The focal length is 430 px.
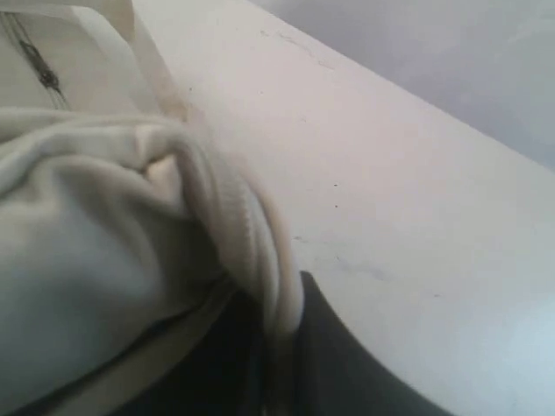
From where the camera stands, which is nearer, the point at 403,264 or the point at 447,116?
the point at 403,264

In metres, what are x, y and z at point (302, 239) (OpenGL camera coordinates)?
(0.019, -0.025, -0.338)

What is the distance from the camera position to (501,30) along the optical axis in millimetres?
457

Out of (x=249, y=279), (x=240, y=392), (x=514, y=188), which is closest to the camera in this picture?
(x=240, y=392)

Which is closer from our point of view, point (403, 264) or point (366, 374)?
point (366, 374)

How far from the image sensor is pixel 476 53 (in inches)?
19.02

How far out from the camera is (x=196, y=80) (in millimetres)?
391

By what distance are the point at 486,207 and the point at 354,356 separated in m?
0.407

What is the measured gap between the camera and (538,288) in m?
0.399

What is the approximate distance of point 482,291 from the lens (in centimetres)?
37.4

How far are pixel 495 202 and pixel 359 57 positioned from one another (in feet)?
0.762

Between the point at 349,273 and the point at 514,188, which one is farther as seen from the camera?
the point at 514,188

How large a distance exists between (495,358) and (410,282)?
0.083 meters

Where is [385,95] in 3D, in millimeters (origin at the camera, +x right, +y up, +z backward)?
(121, 126, -481)

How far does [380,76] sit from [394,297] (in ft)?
0.902

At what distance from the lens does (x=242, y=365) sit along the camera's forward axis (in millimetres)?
75

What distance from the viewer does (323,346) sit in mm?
81

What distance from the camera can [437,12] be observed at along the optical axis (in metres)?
0.459

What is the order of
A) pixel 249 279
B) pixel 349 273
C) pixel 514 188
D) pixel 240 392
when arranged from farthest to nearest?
pixel 514 188, pixel 349 273, pixel 249 279, pixel 240 392

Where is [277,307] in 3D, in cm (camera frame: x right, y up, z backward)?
(0.0, -2.2, -9.7)

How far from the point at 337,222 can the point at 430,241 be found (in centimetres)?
9.0

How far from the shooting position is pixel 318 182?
37.6cm

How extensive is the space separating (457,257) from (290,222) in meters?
0.157
